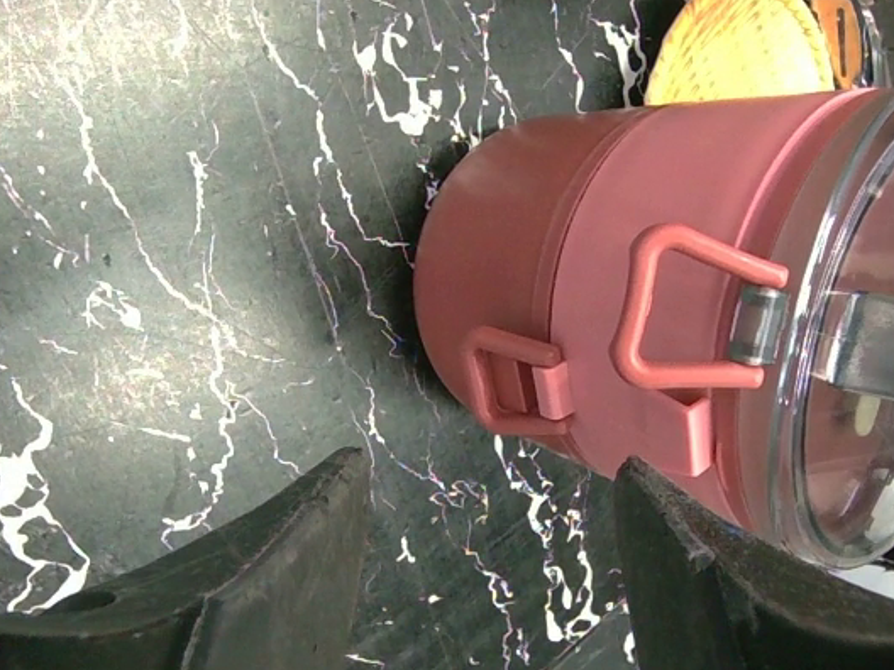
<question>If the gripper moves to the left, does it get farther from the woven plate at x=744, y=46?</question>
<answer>Yes</answer>
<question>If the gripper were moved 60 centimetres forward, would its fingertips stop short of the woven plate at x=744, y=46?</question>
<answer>No</answer>
